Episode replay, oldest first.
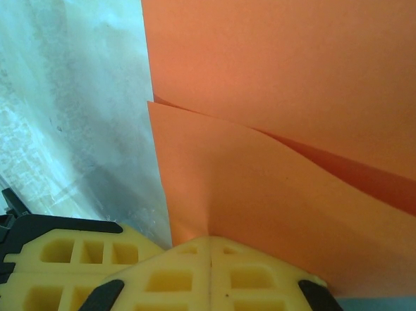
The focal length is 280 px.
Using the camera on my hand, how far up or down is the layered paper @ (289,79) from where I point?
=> Up: 6 centimetres
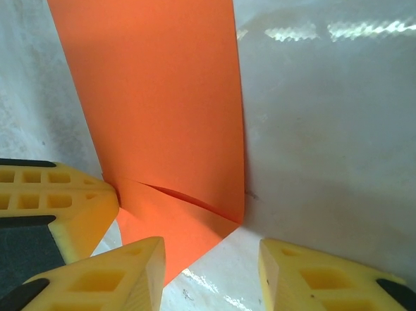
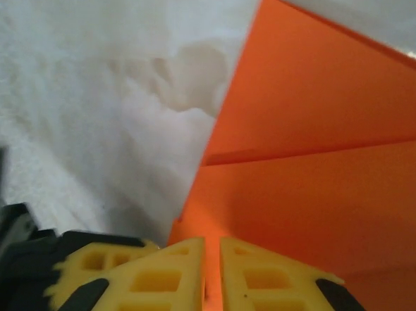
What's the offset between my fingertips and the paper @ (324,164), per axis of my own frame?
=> Right: 3 centimetres, then up: 3 centimetres, then back: 0 centimetres
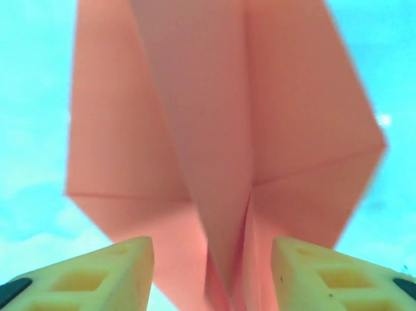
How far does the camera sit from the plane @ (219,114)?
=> 10 centimetres
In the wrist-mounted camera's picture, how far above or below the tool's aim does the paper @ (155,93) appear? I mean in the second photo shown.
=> Up: 5 centimetres
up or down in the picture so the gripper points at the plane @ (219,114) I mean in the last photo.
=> Up
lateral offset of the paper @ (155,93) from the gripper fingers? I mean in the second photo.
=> Left: 2 centimetres
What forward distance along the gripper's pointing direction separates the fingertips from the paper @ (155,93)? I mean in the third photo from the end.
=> 3 centimetres
